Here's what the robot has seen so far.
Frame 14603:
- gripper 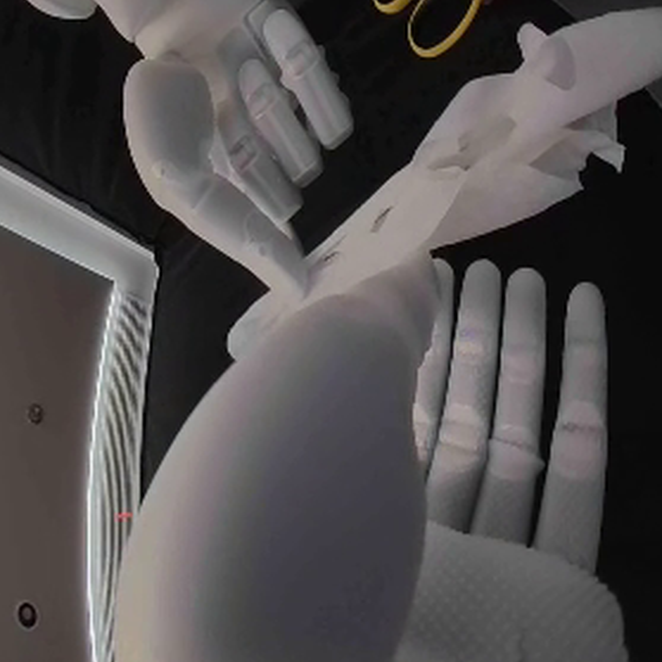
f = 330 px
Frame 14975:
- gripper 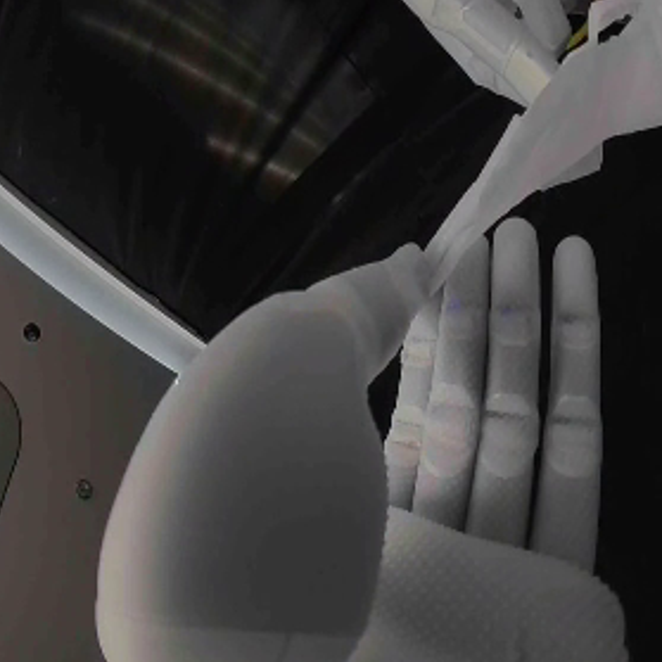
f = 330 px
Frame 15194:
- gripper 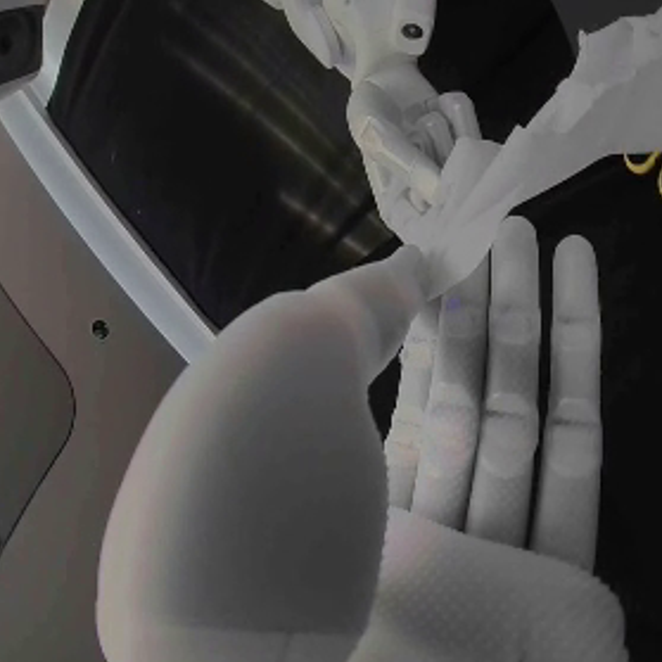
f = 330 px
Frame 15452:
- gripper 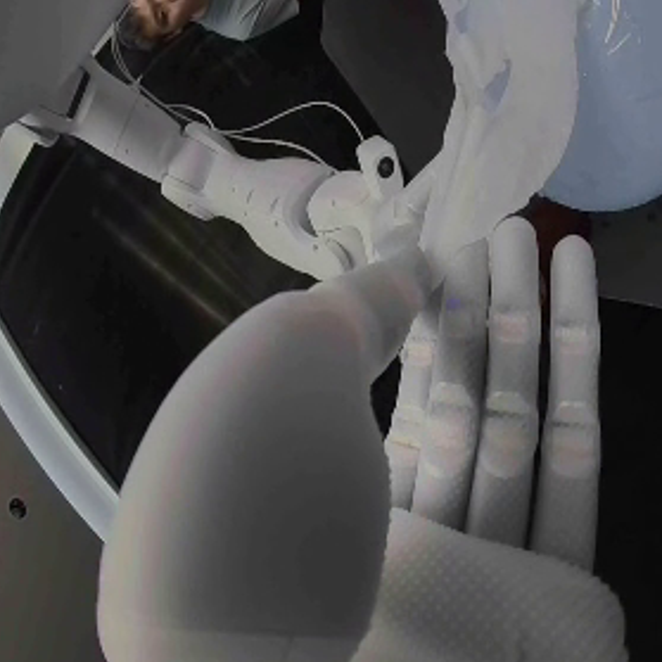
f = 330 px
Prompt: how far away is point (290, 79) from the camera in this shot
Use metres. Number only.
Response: 1.13

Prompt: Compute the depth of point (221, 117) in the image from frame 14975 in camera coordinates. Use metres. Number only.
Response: 1.00

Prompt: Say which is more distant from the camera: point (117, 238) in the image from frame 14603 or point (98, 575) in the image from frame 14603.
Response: point (117, 238) in the image from frame 14603

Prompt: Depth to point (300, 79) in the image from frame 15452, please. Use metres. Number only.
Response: 1.13

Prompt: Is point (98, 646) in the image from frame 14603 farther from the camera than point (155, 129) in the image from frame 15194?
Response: no

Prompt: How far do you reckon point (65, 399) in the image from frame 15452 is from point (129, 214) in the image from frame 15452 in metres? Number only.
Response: 0.73

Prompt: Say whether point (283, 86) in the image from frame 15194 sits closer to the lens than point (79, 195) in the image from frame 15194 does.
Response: yes

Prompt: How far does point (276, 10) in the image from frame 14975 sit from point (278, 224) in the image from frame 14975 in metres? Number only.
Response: 0.62

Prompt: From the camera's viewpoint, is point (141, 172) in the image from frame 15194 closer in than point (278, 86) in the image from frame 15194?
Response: no

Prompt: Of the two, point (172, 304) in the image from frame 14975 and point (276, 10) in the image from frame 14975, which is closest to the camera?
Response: point (276, 10) in the image from frame 14975

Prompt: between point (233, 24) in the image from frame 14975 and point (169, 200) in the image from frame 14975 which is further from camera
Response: point (169, 200) in the image from frame 14975

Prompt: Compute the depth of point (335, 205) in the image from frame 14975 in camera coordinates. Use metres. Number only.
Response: 1.18

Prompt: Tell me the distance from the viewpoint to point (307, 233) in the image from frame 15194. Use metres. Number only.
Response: 1.24

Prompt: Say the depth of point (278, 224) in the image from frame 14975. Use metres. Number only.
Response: 1.24

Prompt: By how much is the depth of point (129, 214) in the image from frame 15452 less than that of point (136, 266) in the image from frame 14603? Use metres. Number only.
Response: 0.19

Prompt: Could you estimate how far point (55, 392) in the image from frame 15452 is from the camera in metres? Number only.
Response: 1.16

